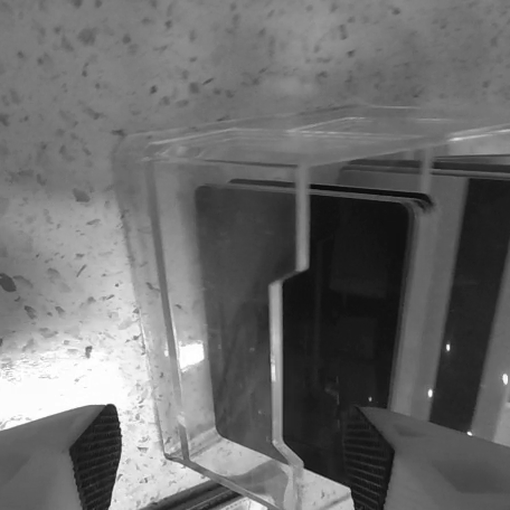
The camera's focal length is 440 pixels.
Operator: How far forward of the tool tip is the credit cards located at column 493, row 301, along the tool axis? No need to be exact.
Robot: 0.04 meters
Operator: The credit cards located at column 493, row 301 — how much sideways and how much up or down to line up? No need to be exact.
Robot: right by 0.07 meters, up by 0.01 meters
